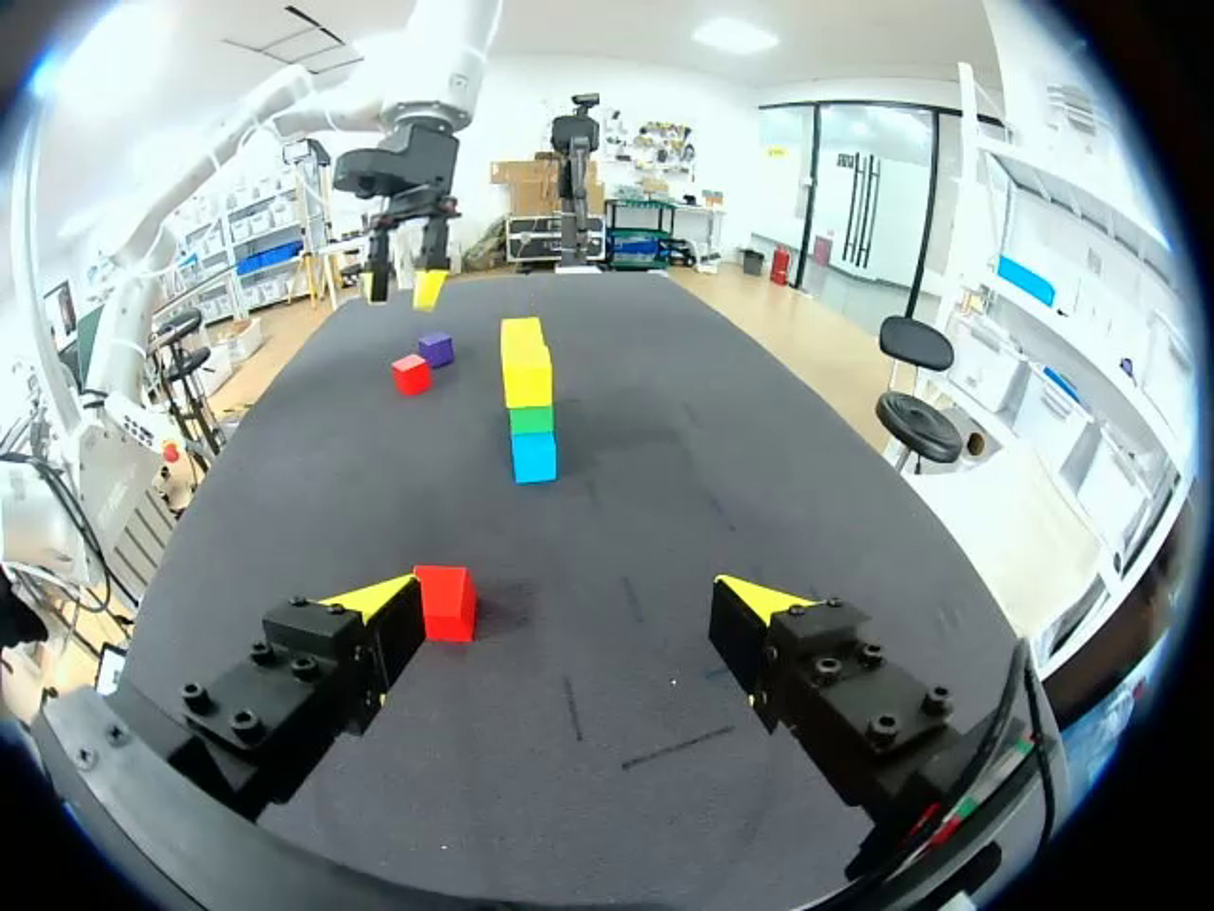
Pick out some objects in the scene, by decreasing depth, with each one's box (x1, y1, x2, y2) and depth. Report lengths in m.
1. black trash can: [742, 249, 764, 277], 4.258 m
2. purple cube: [417, 332, 453, 368], 0.423 m
3. red cube: [393, 355, 431, 395], 0.379 m
4. yellow cube: [501, 317, 544, 363], 0.288 m
5. blue cube: [512, 433, 558, 484], 0.281 m
6. green cube: [508, 406, 554, 435], 0.268 m
7. yellow cube: [503, 347, 554, 408], 0.251 m
8. red cube: [414, 566, 476, 641], 0.181 m

